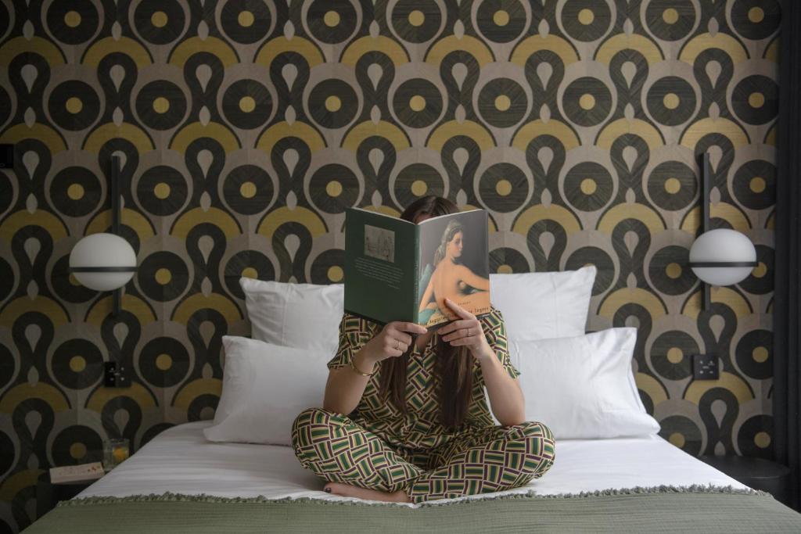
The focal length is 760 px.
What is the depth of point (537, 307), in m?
2.76
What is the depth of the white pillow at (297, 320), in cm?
276.4
